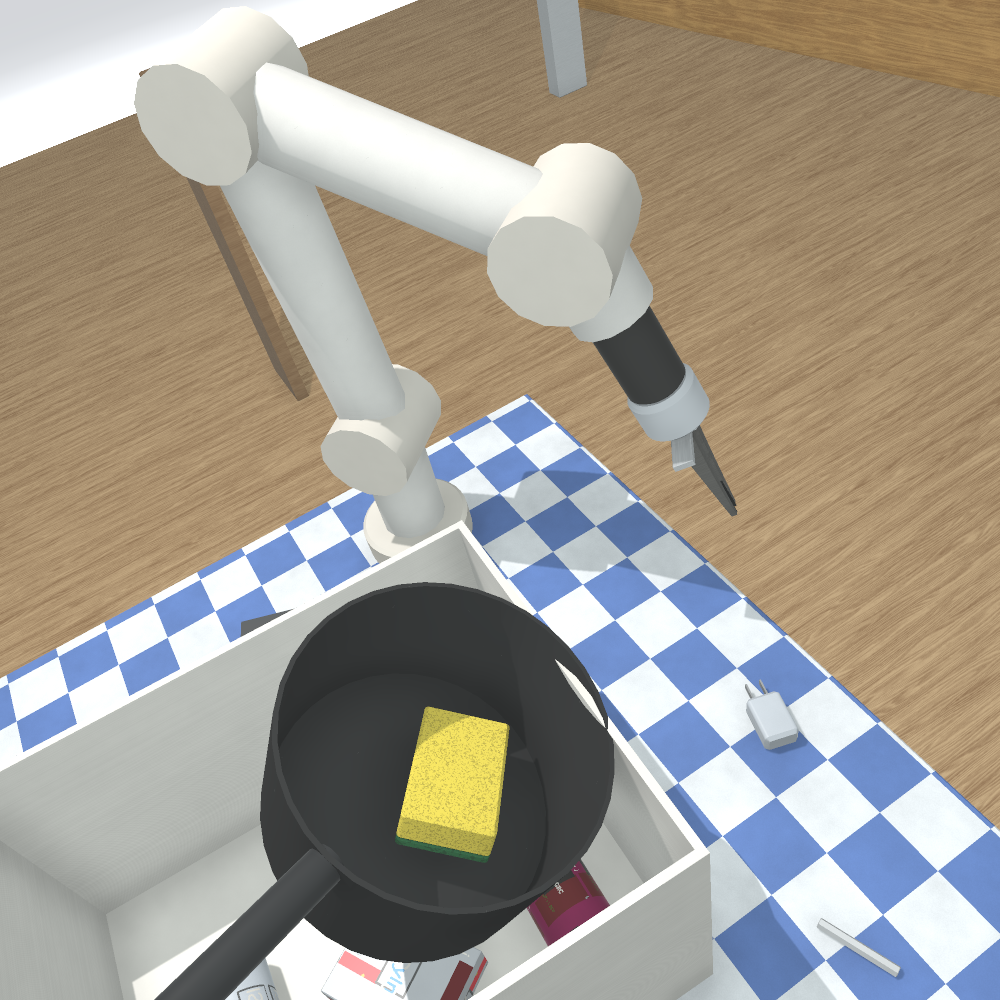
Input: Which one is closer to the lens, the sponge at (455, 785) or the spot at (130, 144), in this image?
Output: sponge at (455, 785)
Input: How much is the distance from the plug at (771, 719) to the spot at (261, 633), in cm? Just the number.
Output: 41.5
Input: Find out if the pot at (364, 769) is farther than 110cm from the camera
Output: nope
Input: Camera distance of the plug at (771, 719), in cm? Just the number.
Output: 74.4
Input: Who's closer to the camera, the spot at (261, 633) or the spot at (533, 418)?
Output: spot at (261, 633)
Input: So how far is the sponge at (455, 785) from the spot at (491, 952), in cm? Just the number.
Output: 19.8
